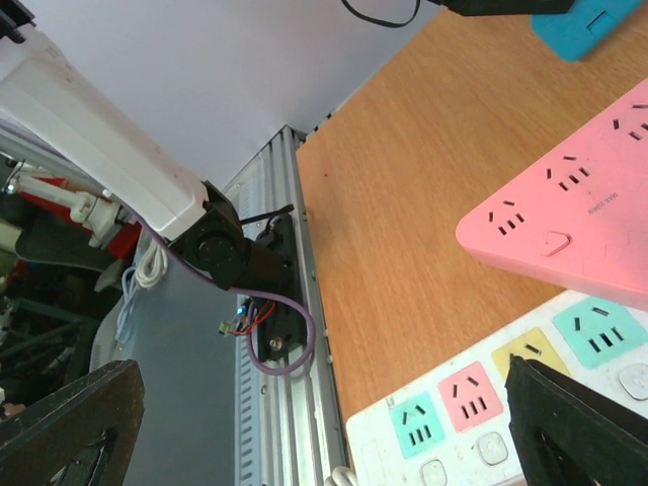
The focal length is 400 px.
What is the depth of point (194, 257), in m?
0.400
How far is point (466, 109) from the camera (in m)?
0.400
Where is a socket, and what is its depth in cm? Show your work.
Location: (599, 329)
Endpoints: (585, 300), (616, 357)
Apparent span = sqrt((616 - 585)^2 + (357 - 300)^2) = 65 px
True span ≈ 3.3 cm
Distance = focal length * true span / apparent span = 400 * 3.3 / 65 = 20.3 cm
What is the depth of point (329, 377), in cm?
38.8
